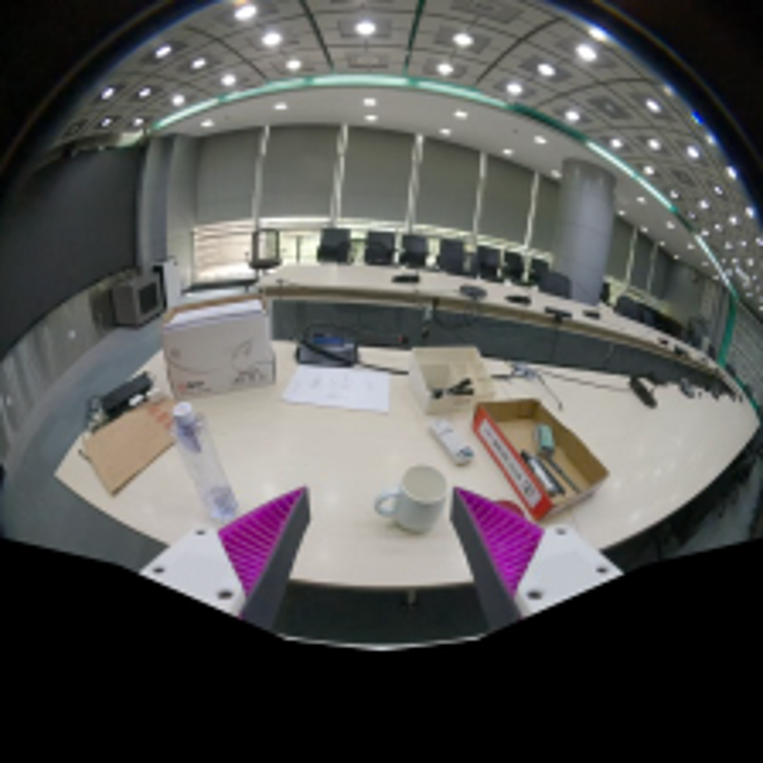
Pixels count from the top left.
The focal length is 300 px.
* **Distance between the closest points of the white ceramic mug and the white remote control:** 141 millimeters
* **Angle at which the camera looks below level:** 31°
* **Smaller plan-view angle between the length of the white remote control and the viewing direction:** 24°
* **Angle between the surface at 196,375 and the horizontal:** 89°
